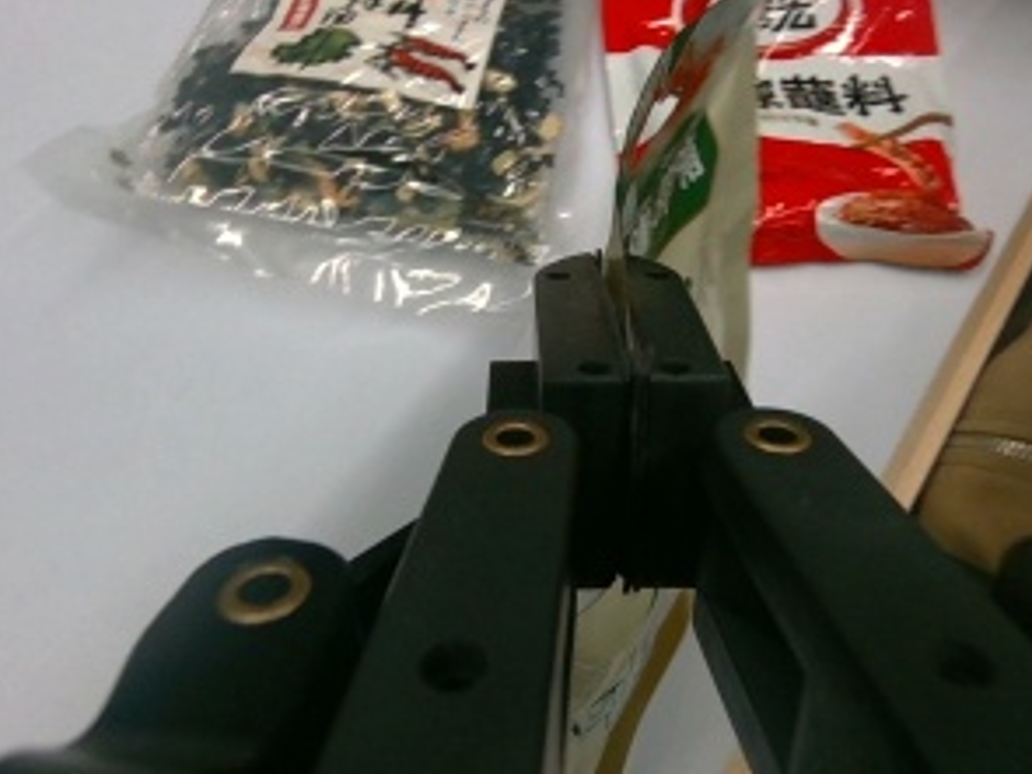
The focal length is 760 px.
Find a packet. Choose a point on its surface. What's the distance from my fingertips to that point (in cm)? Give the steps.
Where the fingertips would meet: at (585, 321), depth ≈ 10.8 cm
Packet: at (355, 120), depth ≈ 29.5 cm
Forward = object depth − fingertip depth = 29.5 − 10.8 = 18.7 cm
Right of the fingertips ≈ -8.1 cm
Down from the fingertips ≈ -8.6 cm
Straight-line distance = √(forward² + right² + down²) = √(18.7² + (-8.1)² + (-8.6)²) = 22.1 cm
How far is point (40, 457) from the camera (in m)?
0.251
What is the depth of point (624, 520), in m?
0.090
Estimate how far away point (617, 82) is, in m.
0.342
